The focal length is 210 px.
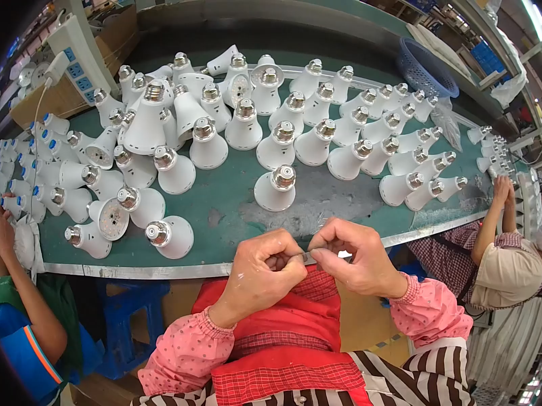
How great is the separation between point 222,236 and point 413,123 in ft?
1.867

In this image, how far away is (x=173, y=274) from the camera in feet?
0.937

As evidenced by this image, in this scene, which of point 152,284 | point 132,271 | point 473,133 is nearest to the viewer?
point 132,271

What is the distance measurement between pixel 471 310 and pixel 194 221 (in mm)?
938

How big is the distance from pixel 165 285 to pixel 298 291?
0.796m

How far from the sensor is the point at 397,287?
0.690 feet

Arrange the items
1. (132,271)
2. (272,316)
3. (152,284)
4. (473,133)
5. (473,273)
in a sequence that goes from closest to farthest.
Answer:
(132,271), (272,316), (473,273), (473,133), (152,284)

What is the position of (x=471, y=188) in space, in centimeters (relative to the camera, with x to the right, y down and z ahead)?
(66.4, -5.2, 44.6)

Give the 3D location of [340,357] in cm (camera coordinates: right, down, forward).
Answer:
(10.2, 24.0, 24.2)

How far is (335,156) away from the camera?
0.351 metres

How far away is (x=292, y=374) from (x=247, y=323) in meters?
0.169

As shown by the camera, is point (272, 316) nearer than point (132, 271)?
No

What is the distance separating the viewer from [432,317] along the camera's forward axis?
0.195 metres

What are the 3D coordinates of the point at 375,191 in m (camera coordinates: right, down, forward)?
(0.204, -0.023, 0.372)

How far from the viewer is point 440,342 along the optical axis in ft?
0.650

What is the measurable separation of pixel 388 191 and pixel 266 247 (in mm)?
284

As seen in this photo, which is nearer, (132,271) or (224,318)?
(224,318)

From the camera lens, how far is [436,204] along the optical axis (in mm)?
394

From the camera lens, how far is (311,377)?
188mm

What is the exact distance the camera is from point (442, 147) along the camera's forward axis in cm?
47.2

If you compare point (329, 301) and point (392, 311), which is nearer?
point (392, 311)

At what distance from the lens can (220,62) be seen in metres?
0.343

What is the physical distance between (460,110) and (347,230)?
4.002 ft
